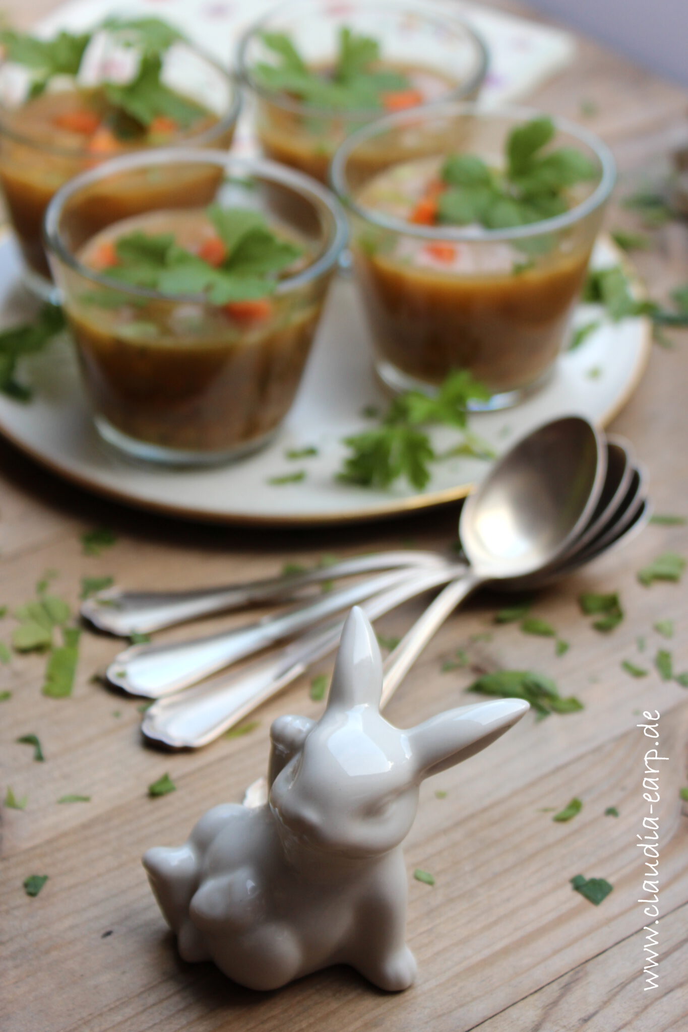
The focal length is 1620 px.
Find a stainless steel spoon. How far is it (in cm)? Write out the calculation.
Pixel: (229, 596)
Opposite edges: (86, 618), (439, 556)
Span in pixels = sqrt((439 - 86)^2 + (618 - 556)^2) = 358 px
Real span ≈ 9.1 cm
Distance from the camera = focal length * real span / span in pixels = 1620 * 9.1 / 358 = 41.2 cm
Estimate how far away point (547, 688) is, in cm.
39.3
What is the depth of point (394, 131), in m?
0.499
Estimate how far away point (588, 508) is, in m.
0.415
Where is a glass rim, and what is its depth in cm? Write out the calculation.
Pixel: (196, 158)
Opposite edges: (46, 216), (345, 213)
Span in pixels = sqrt((345 - 46)^2 + (216 - 213)^2) = 299 px
Real span ≈ 8.4 cm
Distance from the camera = focal length * real span / span in pixels = 1620 * 8.4 / 299 = 45.5 cm
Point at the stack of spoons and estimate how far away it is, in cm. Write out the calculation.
Pixel: (498, 552)
Opposite edges: (123, 689), (642, 474)
Span in pixels = sqrt((642 - 123)^2 + (689 - 474)^2) = 562 px
Real span ≈ 14.3 cm
Distance from the camera = focal length * real span / span in pixels = 1620 * 14.3 / 562 = 41.2 cm
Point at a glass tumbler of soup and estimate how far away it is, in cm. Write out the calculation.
Pixel: (194, 297)
Opposite edges: (179, 464), (206, 152)
Span in pixels = sqrt((206 - 179)^2 + (464 - 152)^2) = 313 px
Real span ≈ 8.5 cm
Distance from the camera = focal length * real span / span in pixels = 1620 * 8.5 / 313 = 44.0 cm
